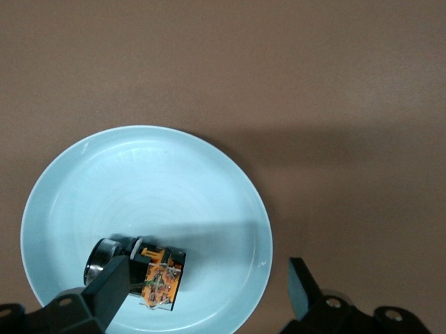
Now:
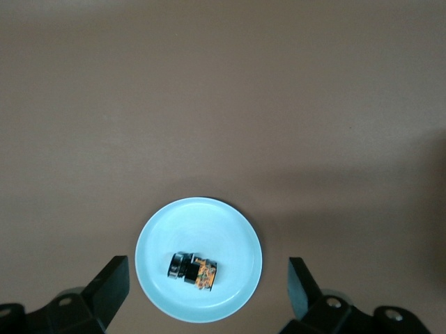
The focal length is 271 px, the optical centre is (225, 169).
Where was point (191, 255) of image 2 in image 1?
[134, 241]
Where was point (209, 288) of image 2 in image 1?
[169, 304]
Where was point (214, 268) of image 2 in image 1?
[180, 268]
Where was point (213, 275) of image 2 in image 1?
[177, 280]
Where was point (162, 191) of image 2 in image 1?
[73, 117]
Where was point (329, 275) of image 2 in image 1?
[389, 271]
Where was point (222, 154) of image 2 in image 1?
[194, 38]
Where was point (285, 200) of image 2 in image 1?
[318, 133]
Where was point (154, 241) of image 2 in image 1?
[63, 214]
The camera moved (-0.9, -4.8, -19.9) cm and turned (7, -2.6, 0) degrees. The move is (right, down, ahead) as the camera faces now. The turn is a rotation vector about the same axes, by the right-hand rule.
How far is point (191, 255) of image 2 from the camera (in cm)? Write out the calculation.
In image 1: (134, 241)
Lens distortion: small
Without the rotation = (134, 241) rotated by (-7, 2.6, 0) degrees = (144, 276)
Disparity in x = 144 - 191 = -47 px
Pixels from centre = 144 - 225 = -81 px
Depth = (focal length × move right - pixels from centre × move ahead) / disparity = (271 × (-0.9) - (-81) × (-19.9)) / (-47) = (-243.9 - 1611.9) / (-47) = -1855.8 / (-47) = 39.5 cm
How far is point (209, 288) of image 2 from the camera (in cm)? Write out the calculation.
In image 1: (169, 304)
Lens distortion: small
Without the rotation = (169, 304) rotated by (-7, 2.6, 0) degrees = (178, 347)
Disparity in y = 347 - 288 = 59 px
Pixels from centre = 347 - 169 = 178 px
Depth = (focal length × move down - pixels from centre × move ahead) / disparity = (271 × (-4.8) - 178 × (-19.9)) / 59 = (-1300.8 - (-3542.2)) / 59 = 2241.4 / 59 = 38.0 cm
